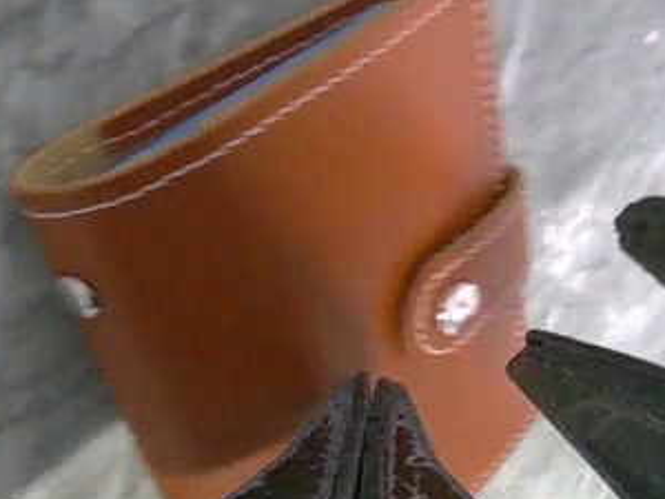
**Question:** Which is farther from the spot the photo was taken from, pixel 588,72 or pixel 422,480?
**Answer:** pixel 588,72

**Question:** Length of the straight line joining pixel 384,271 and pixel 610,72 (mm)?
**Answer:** 90 millimeters

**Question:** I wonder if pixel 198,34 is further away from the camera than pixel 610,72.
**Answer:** nope

